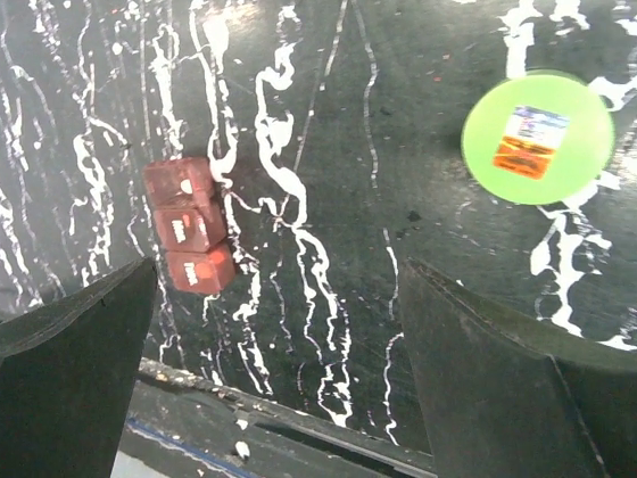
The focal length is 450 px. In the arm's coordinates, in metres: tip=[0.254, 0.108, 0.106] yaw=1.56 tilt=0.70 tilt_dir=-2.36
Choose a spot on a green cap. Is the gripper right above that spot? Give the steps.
Green cap: at (537, 137)
Where the gripper would land: (373, 186)
Offset right in the image ~ 0.067 m
Offset up in the image ~ 0.038 m
Image right, in the arm's axes = (cos(yaw), sin(yaw)) = (cos(1.56), sin(1.56)) = (0.011, 1.000)
Image up, in the arm's axes = (-sin(yaw), cos(yaw)) = (-1.000, 0.011)
Move = offset right * image right + offset up * image up = 0.067 * (0.011, 1.000) + 0.038 * (-1.000, 0.011) = (-0.037, 0.067) m
Goal = tip + move = (0.254, 0.108) + (-0.037, 0.067) = (0.217, 0.175) m
Distance to move = sqrt((-0.037)**2 + 0.067**2) = 0.077 m
Lined up (within 0.02 m)? 0.077 >= 0.02, so no
